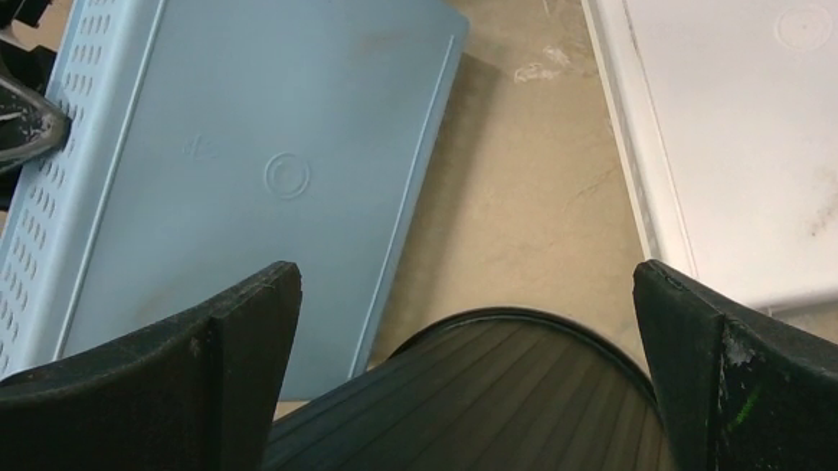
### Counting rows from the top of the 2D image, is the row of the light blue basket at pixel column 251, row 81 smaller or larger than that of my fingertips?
smaller

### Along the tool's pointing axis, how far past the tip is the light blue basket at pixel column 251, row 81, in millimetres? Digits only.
148

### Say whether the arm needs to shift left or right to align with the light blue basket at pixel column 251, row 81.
left

